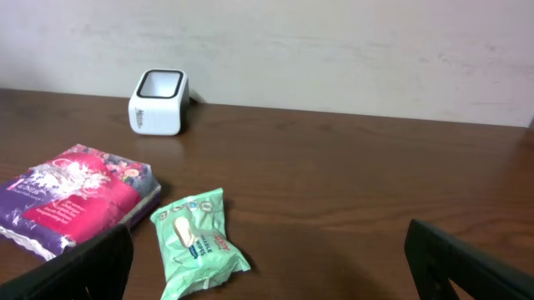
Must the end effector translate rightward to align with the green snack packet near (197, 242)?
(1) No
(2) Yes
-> (1) No
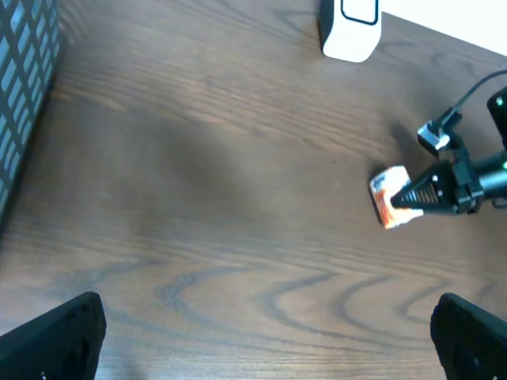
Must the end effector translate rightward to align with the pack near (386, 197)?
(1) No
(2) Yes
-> (2) Yes
